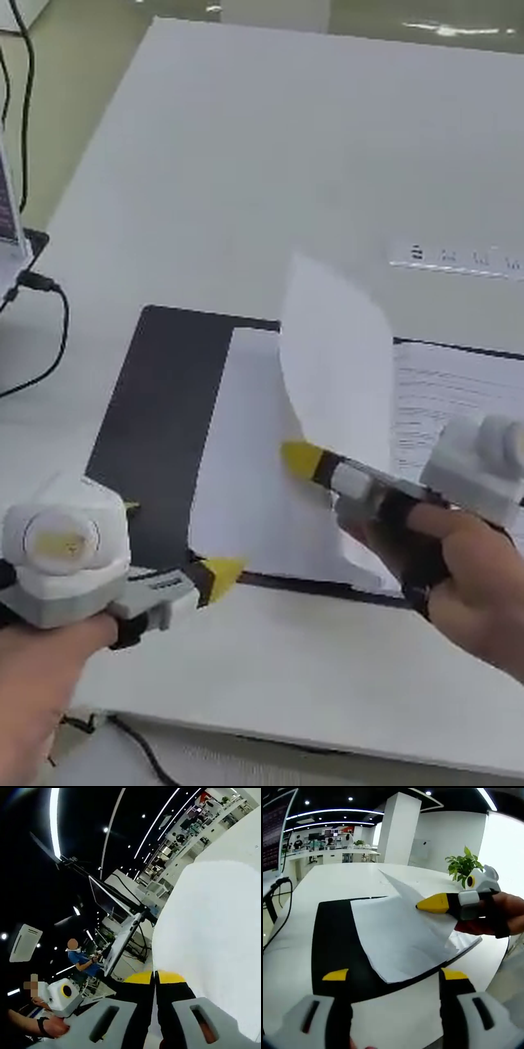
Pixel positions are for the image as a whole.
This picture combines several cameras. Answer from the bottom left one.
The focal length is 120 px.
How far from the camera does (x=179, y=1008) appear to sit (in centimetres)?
5.0

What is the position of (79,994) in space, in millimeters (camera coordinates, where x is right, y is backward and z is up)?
(-119, -197, -158)

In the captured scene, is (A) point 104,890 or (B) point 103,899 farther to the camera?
(B) point 103,899

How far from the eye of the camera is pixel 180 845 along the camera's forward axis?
4.062 meters

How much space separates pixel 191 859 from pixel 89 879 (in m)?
2.619

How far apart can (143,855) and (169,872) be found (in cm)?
322.7

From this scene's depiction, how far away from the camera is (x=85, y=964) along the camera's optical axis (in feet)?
5.891

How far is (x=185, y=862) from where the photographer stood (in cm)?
212.4

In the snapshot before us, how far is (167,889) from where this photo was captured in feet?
9.618

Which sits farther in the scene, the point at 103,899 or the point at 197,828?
the point at 197,828

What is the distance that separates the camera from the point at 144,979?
9.4 cm

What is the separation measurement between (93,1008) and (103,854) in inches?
155.99

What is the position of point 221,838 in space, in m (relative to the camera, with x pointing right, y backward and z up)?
(0.564, -0.472, 0.548)

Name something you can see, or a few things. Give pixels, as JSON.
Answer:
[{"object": "lifted page", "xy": [220, 935]}]

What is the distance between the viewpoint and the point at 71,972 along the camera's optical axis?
5.226m

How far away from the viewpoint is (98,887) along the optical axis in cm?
44.3

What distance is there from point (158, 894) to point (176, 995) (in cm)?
332.5

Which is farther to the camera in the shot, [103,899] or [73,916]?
[73,916]
